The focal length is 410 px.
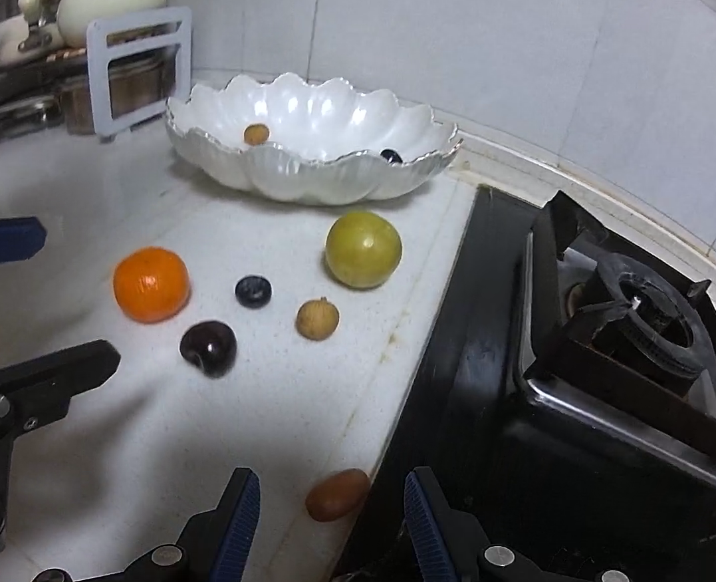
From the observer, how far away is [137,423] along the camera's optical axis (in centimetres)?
16.7

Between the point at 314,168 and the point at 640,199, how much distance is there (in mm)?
422

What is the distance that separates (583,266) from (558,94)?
22.4 cm

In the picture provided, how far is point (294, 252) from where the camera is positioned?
28.8 cm

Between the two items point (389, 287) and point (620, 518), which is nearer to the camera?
point (620, 518)

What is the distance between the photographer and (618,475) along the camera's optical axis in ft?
0.599

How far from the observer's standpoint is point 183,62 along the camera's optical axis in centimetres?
49.6

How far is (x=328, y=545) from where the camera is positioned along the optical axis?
141mm

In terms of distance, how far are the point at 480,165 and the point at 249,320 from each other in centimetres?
37.6

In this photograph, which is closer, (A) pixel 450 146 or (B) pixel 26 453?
(B) pixel 26 453

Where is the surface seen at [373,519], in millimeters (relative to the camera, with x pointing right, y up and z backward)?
(7, -91, -146)

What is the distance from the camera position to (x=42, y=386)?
8.4 centimetres

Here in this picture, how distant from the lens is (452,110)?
1.551ft

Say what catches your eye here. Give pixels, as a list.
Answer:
- black gas stove (624, 362)

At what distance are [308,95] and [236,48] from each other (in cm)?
16.6

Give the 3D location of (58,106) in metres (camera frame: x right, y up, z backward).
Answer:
(-0.471, 0.332, -0.490)

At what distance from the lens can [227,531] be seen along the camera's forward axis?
0.252 ft

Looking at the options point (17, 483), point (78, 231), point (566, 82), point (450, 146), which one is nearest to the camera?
point (17, 483)
